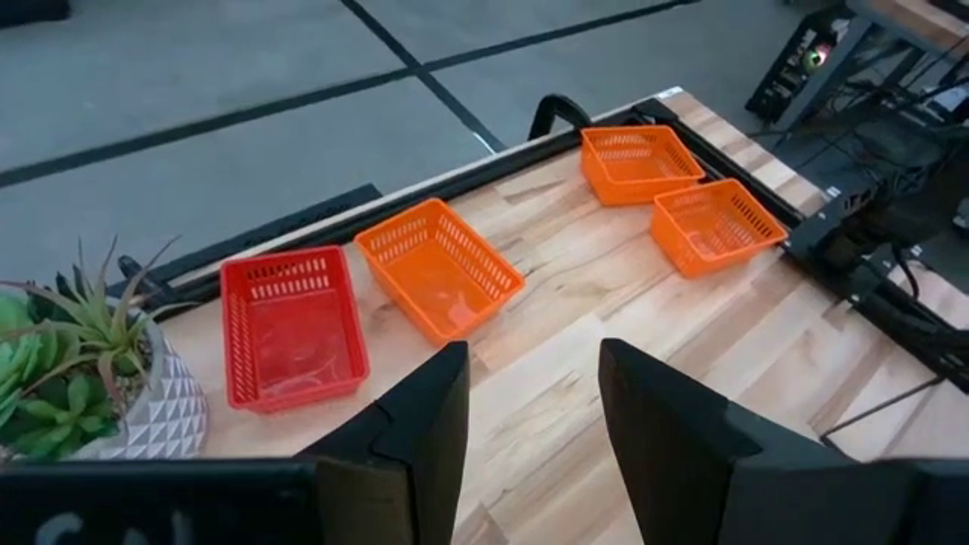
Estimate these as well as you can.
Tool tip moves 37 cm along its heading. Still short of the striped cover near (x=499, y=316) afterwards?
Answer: I'd need a view that shows the striped cover, and this one doesn't.
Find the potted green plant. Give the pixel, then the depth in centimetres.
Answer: (x=76, y=377), 29.9 cm
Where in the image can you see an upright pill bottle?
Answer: The camera can't see the upright pill bottle from here.
